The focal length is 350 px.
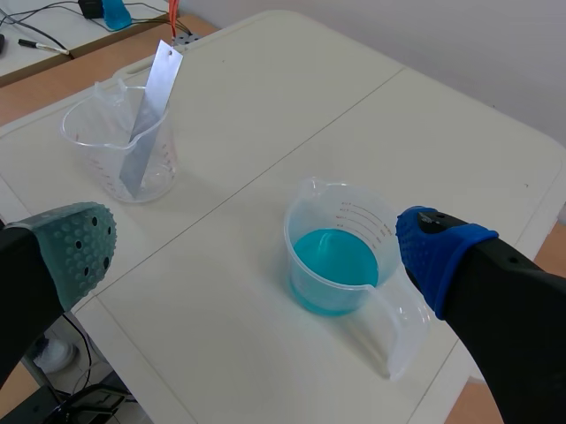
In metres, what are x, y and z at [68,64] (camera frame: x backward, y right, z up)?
(-0.837, -0.538, 0.356)

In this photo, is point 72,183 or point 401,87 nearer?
point 72,183

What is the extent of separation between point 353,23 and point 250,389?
2.303 ft

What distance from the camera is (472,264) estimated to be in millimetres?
84

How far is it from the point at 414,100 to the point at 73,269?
495 millimetres

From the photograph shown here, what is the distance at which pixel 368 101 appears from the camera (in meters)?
0.485

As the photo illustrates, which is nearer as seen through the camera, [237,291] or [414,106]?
[237,291]

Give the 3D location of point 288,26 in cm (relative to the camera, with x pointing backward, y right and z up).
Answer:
(-58.7, 0.1, 31.3)

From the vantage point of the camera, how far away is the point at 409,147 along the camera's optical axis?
17.15 inches

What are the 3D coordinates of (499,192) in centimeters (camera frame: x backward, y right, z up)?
(-40.2, 24.8, 2.1)

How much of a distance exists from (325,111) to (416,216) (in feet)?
1.267

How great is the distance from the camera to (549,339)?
63 mm

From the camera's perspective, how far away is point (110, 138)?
35.4cm

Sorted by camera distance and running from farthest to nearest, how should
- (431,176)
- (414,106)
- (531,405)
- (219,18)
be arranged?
(219,18) > (414,106) > (431,176) > (531,405)

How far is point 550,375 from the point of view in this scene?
63 millimetres

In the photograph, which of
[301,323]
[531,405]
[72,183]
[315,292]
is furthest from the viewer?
[72,183]

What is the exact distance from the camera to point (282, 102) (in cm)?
47.2

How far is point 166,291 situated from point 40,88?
0.739 metres

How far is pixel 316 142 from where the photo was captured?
43.2 cm

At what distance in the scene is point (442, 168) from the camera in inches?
16.51

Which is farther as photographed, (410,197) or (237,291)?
(410,197)

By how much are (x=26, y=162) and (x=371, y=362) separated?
16.30 inches

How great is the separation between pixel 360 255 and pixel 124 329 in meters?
0.214
